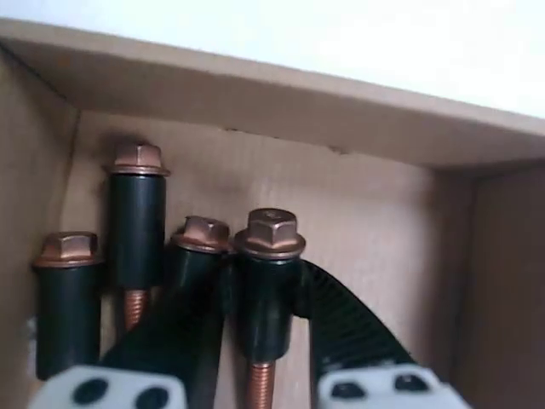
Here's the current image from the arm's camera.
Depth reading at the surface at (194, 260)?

120 millimeters

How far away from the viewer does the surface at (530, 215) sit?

124 millimeters

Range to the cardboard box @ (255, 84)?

97 millimeters

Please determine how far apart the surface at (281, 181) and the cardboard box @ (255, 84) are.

50 millimeters

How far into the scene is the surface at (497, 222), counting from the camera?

136 millimeters

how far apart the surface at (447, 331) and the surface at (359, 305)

64 millimeters

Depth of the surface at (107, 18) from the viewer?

138 millimeters

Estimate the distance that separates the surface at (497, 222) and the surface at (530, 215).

13 millimeters

